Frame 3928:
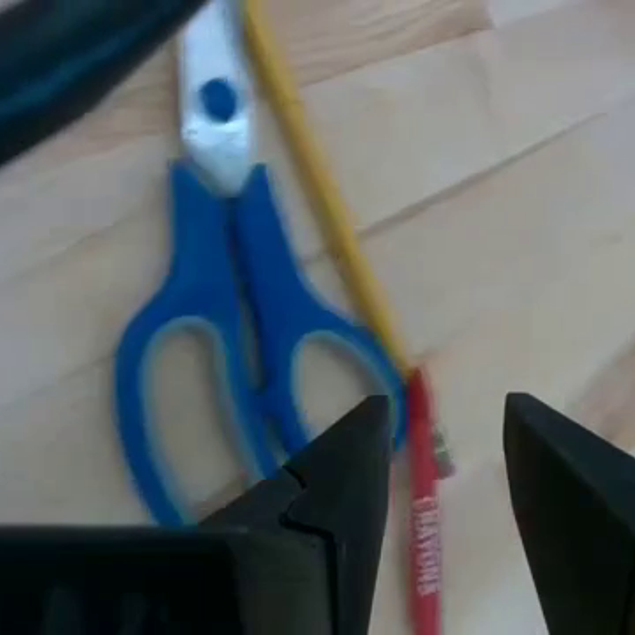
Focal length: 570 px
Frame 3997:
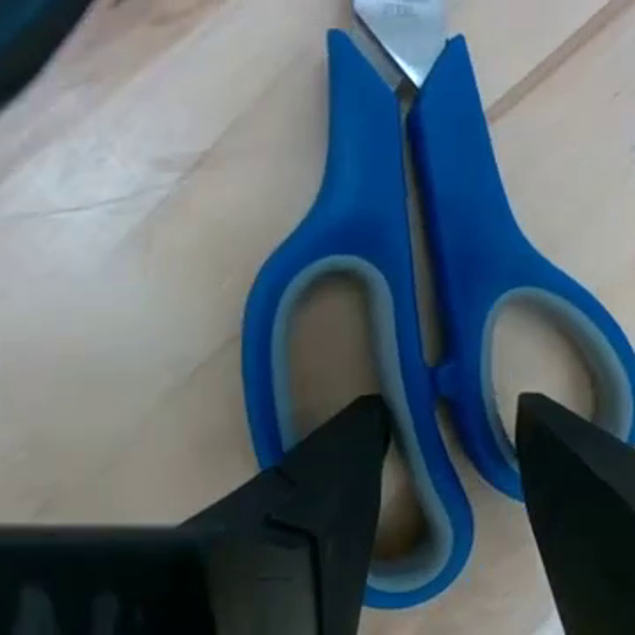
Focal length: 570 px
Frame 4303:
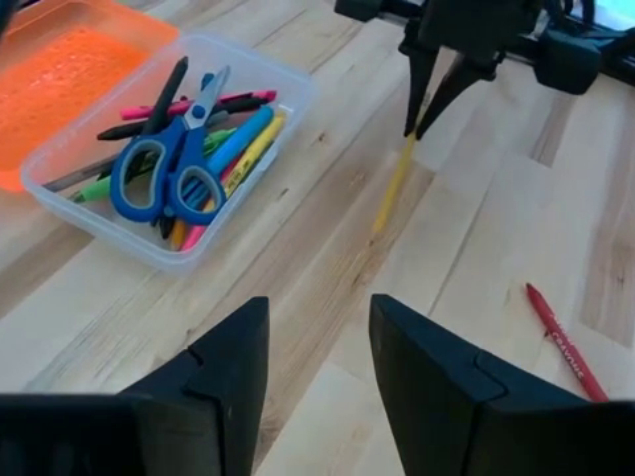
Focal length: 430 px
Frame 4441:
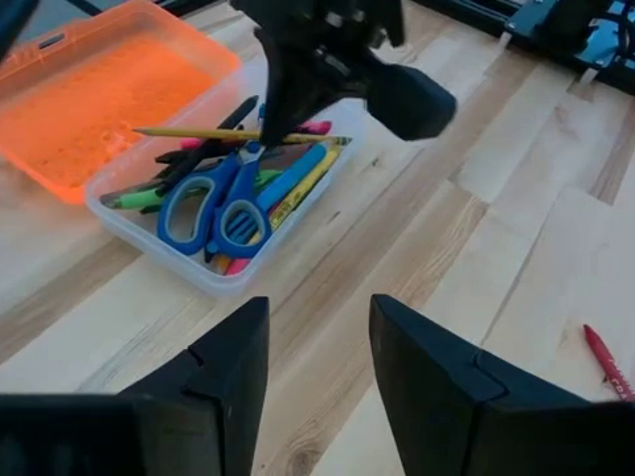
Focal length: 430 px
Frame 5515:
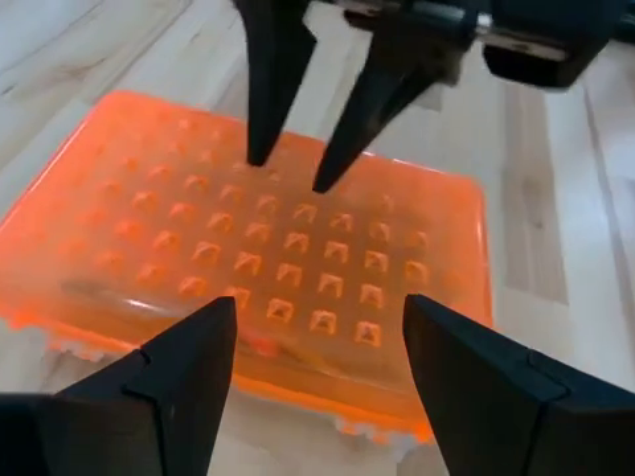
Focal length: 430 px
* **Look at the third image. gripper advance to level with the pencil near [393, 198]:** 247 mm
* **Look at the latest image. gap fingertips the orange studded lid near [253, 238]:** 88 mm
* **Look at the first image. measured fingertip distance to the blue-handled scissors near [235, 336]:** 68 mm
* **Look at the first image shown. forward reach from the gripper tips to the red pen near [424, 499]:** 56 mm
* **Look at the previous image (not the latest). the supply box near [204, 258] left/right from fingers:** 65 mm left
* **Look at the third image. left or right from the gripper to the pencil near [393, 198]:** right
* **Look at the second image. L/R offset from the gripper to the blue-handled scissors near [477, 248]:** 3 mm right
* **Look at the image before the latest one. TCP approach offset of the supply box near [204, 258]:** 178 mm
